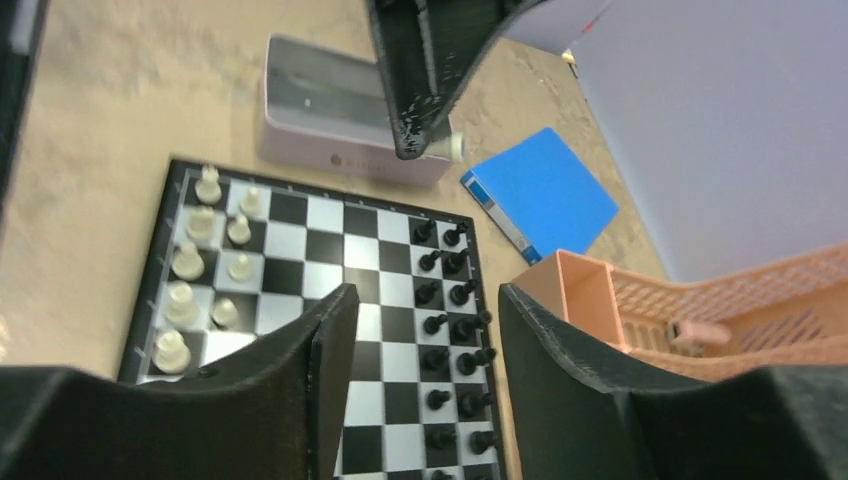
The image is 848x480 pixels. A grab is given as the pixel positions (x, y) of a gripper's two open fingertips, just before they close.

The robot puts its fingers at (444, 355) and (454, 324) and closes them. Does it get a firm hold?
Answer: No

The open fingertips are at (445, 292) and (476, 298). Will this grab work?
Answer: Yes

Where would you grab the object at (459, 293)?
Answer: [[446, 286], [473, 304]]

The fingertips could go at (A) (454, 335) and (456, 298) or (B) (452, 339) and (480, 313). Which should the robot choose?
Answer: B

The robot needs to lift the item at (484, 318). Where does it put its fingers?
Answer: [[448, 316], [483, 337]]

